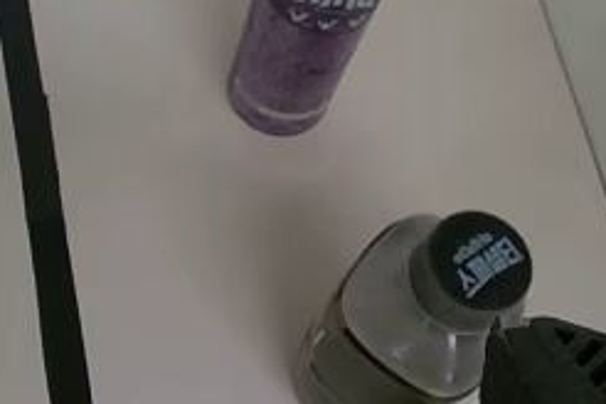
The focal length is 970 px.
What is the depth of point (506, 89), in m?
0.56
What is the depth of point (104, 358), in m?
0.47
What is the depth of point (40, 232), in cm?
48.8
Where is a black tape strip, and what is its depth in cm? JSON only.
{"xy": [30, 104], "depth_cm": 51.2}
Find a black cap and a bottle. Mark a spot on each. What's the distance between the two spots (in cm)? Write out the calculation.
Black cap: at (474, 262), depth ≈ 33.2 cm
Bottle: at (397, 343), depth ≈ 35.9 cm
Offset in the image plane ≈ 3.6 cm
Depth offset = 35.9 - 33.2 = 2.7 cm
Total distance = sqrt(offset in the image plane^2 + depth offset^2) = sqrt(3.6^2 + 2.7^2) = 4.5 cm
